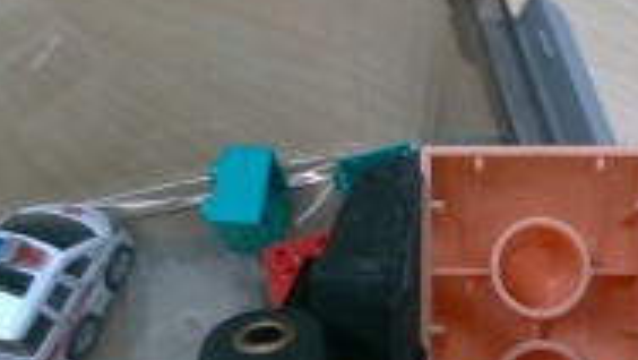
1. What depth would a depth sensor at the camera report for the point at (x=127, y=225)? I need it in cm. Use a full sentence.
The z-distance from the camera to the point at (x=127, y=225) is 32.2 centimeters.
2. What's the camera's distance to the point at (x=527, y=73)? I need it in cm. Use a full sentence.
From the viewpoint of this photo, the point at (x=527, y=73) is 18.7 centimeters away.
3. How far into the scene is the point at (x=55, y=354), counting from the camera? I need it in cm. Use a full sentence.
The range from the camera to the point at (x=55, y=354) is 28.3 centimeters.
